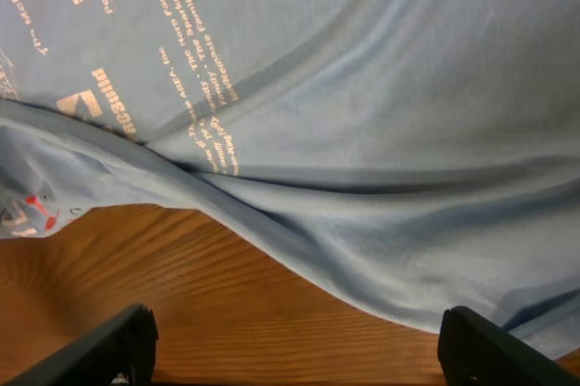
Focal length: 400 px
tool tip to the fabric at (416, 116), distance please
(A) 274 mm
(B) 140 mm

B

